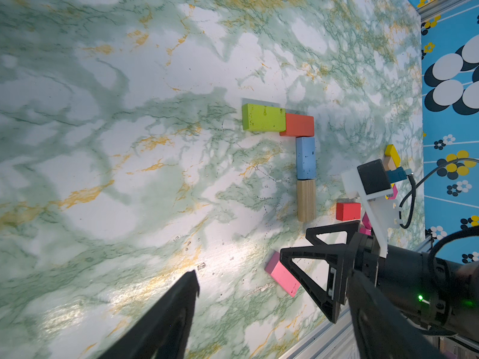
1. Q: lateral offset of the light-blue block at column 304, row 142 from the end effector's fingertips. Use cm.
Roughly 5 centimetres to the right for the light-blue block at column 304, row 142.
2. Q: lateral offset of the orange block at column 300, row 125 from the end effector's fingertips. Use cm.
Roughly 5 centimetres to the right for the orange block at column 300, row 125.
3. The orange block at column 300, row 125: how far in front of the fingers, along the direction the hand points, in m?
About 0.23 metres.
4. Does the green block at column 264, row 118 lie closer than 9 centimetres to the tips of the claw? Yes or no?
No
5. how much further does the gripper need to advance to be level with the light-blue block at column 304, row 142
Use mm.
227 millimetres more.
